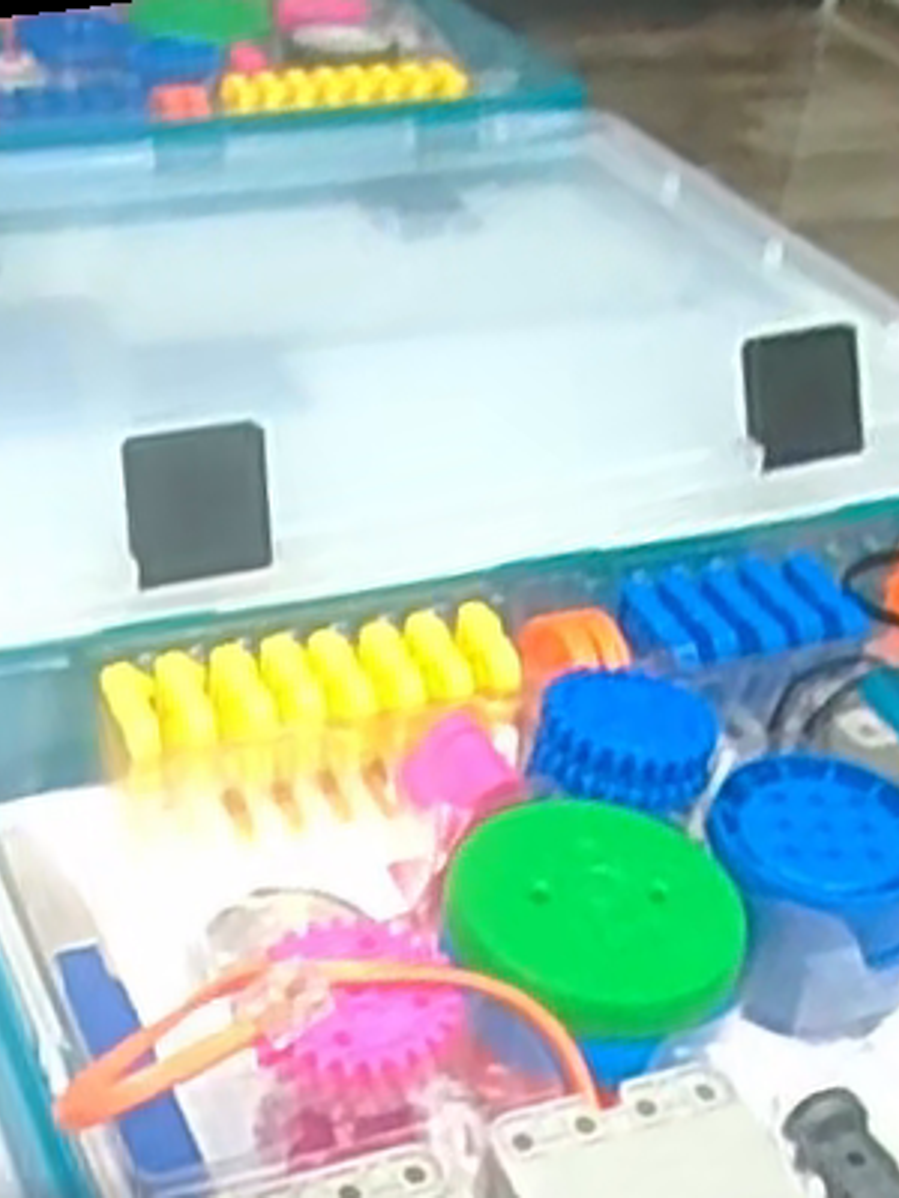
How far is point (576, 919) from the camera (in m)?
0.401
